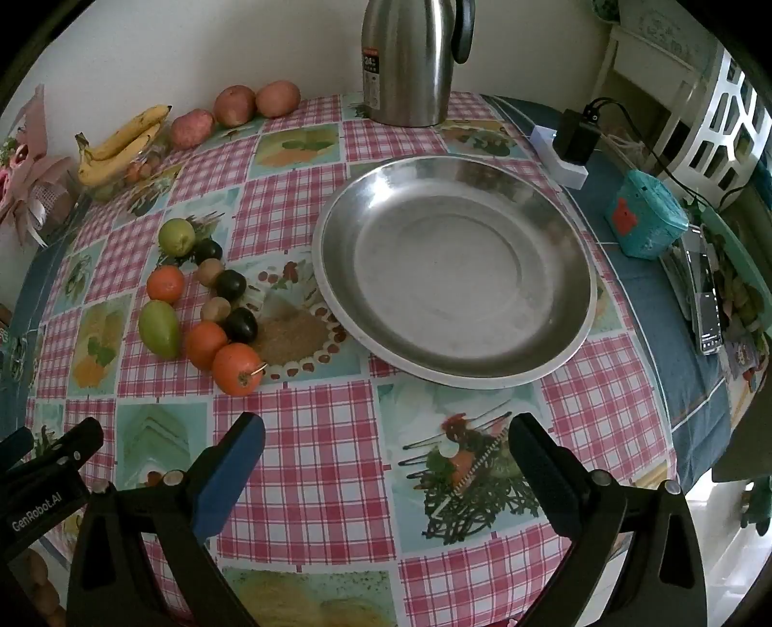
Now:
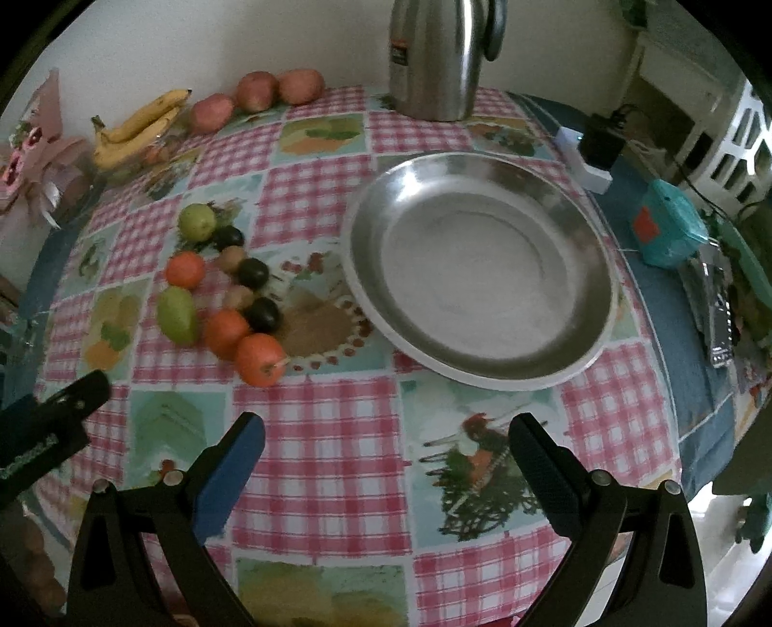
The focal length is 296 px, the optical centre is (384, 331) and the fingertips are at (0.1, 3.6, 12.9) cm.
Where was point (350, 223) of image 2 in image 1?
[321, 232]
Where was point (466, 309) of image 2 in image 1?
[443, 311]
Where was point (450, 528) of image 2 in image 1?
[434, 531]
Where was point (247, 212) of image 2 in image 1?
[225, 226]
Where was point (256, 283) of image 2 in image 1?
[234, 294]
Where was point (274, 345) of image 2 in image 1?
[250, 354]
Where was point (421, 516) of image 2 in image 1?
[404, 520]
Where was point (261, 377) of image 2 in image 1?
[238, 386]
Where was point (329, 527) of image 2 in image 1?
[312, 534]
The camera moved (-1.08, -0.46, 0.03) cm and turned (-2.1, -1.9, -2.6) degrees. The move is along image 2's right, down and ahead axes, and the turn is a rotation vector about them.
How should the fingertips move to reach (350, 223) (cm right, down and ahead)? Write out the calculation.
Match in image 1: (321, 232)
Lens distortion: small
Without the rotation = (321, 232) rotated by (2.1, 1.9, 2.6) degrees = (335, 218)
Shift in x = 335 - 350 = -15 px
Pixels from centre = 335 - 384 = -49 px
Depth = (focal length * move right - pixels from centre * move ahead) / shift = (296 * (-1.08) - (-49) * 0.03) / (-15) = (-319.68 - (-1.47)) / (-15) = -318.21 / (-15) = 21.2 cm
Right of the camera: about -2.6 cm
Down from the camera: about -8.2 cm
From the fingertips = (right, down, depth) - fingertips = (-2.6, -8.2, 21.2) - (0.1, 3.6, 12.9) = (-2.7, -11.8, 8.3) cm
Would the fingertips close on that exact spot? no
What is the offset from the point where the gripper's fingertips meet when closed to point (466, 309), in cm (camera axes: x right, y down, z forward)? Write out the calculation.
Match in image 1: (443, 311)
Lens distortion: too large to triangulate
Estimated depth: about 21.7 cm
Right of the camera: about 6.2 cm
Down from the camera: about -1.6 cm
From the fingertips = (right, down, depth) - fingertips = (6.2, -1.6, 21.7) - (0.1, 3.6, 12.9) = (6.1, -5.2, 8.8) cm
Would the fingertips close on that exact spot? no
